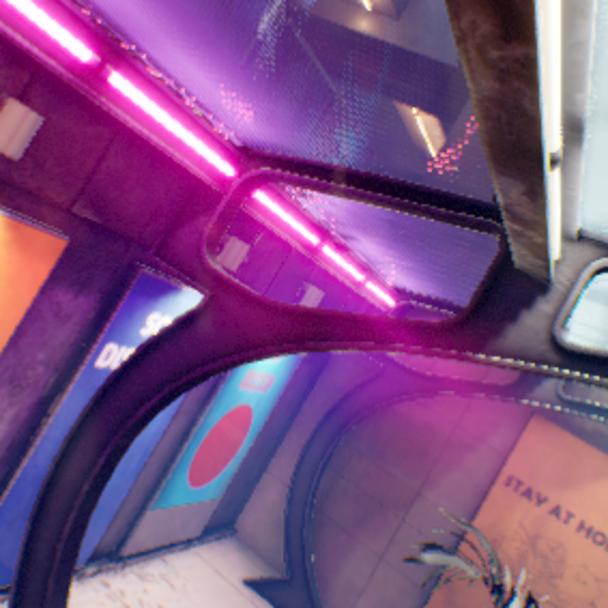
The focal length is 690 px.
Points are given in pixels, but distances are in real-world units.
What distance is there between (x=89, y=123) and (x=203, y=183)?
1.30 meters

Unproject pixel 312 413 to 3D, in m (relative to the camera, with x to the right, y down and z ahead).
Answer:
(0.15, 2.29, 15.32)

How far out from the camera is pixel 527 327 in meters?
5.69

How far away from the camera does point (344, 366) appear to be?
15.3m

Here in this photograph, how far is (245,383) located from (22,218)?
6416mm

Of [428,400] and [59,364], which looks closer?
[59,364]

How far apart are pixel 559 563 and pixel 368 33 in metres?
15.3

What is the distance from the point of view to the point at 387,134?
34.6 metres

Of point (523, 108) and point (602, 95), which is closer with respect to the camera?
point (523, 108)

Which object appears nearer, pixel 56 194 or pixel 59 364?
pixel 56 194

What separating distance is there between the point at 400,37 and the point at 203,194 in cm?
1546

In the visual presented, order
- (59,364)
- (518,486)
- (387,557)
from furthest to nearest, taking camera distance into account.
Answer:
(387,557), (518,486), (59,364)

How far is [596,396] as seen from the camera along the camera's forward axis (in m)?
13.5

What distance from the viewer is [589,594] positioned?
1230cm

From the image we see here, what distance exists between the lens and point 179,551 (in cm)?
1316

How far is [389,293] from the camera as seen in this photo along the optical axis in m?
13.3

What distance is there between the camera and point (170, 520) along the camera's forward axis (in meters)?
12.2

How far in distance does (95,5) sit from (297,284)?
22.5 ft

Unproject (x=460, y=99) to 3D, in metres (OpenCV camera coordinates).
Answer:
(4.78, -6.35, 20.73)

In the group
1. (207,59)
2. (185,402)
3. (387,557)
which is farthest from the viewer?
(387,557)

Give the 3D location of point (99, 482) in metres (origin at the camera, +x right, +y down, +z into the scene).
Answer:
(-2.00, 1.69, 6.83)

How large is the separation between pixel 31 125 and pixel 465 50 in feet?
12.8

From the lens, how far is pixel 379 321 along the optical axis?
6.03 meters
